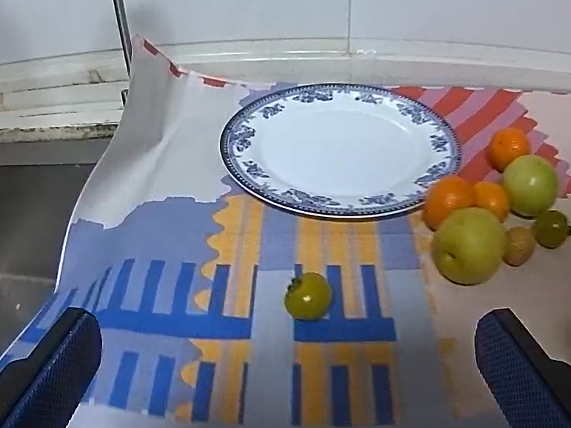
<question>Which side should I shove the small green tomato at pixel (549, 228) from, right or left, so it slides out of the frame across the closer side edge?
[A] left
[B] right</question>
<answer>[A] left</answer>
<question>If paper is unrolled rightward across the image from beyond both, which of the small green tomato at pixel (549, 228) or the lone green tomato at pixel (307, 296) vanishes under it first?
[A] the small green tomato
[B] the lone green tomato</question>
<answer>[B] the lone green tomato</answer>
